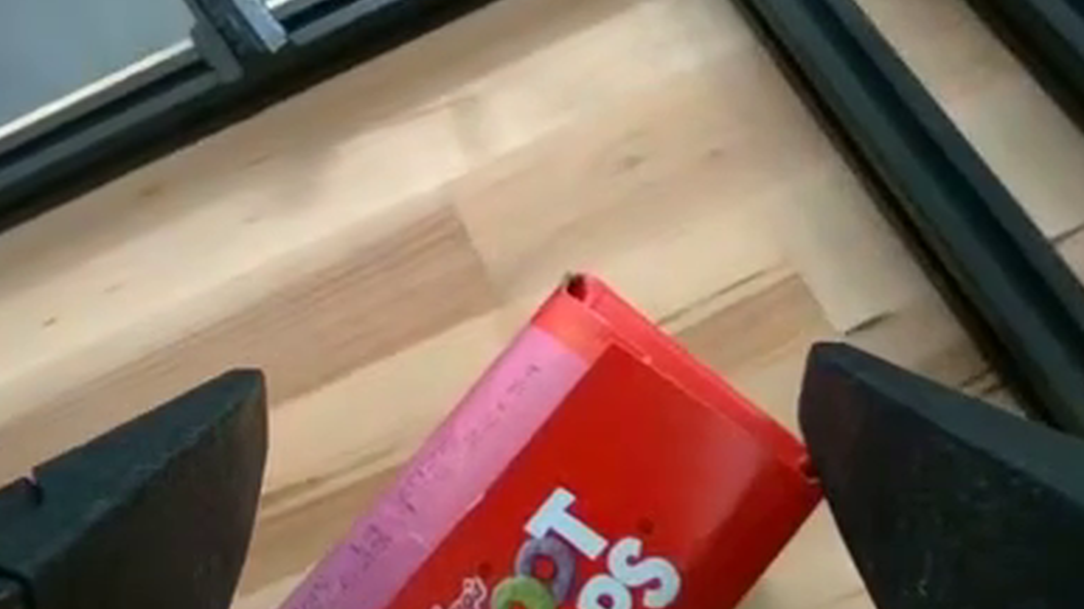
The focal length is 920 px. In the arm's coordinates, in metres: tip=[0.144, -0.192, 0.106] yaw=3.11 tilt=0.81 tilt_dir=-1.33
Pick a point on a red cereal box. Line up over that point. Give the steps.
Red cereal box: at (532, 548)
Where the gripper would land: (546, 391)
Error right in the picture ≈ -0.002 m
Error up in the picture ≈ -0.018 m
Picture right, in the arm's axes = (cos(yaw), sin(yaw)) = (cos(3.11), sin(3.11)) = (-1.000, 0.032)
Picture up, in the arm's axes = (-sin(yaw), cos(yaw)) = (-0.032, -1.000)
Move = error right × picture right + error up × picture up = -0.002 × (-1.000, 0.032) + (-0.018) × (-0.032, -1.000) = (0.003, 0.018) m
Target = tip + move = (0.144, -0.192) + (0.003, 0.018) = (0.147, -0.174) m
Length of the move = √(0.003² + 0.018²) = 0.018 m
Already lined up (within 0.02 m)? 0.018 < 0.02, so yes
